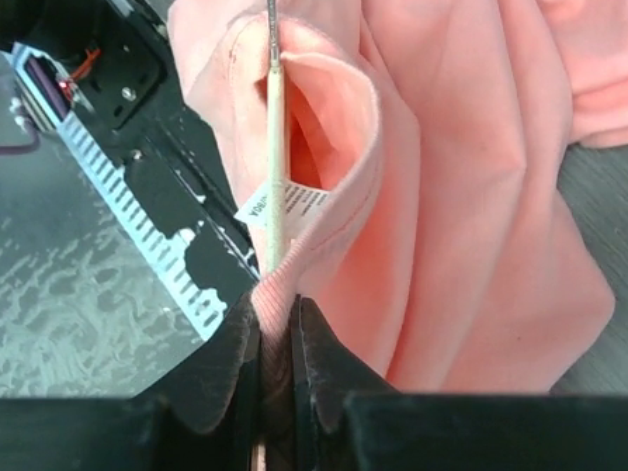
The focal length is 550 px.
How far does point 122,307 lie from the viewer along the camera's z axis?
0.45m

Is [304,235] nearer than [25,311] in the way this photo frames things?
Yes

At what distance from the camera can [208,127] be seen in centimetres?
42.2

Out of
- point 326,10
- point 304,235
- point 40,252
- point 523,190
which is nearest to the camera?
point 304,235

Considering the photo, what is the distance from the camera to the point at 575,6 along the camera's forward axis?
29.6cm

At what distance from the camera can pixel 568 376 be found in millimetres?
326

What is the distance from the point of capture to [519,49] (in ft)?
0.98

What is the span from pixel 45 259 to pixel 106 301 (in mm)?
80

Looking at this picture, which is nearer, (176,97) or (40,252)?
(176,97)

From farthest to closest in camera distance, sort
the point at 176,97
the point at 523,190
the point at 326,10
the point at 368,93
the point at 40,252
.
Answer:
the point at 40,252 > the point at 176,97 > the point at 523,190 > the point at 326,10 > the point at 368,93

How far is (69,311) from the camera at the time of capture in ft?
1.55

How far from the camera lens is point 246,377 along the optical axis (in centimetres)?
8.9

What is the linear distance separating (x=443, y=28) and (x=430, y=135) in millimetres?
59

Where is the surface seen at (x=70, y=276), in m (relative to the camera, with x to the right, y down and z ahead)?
(-0.213, 0.036, 0.472)

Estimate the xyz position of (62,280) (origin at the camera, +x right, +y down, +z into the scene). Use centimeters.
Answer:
(-22.3, 4.0, 47.7)

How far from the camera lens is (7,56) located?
508 millimetres

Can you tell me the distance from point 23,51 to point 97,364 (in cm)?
29.9

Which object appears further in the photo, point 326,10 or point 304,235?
point 326,10

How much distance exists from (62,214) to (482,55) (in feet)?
1.21

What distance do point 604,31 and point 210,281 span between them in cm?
29.6

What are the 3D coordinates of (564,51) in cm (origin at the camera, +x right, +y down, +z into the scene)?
(13.2, -9.7, 29.7)

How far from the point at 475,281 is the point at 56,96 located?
0.40m

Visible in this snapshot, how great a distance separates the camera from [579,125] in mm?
302
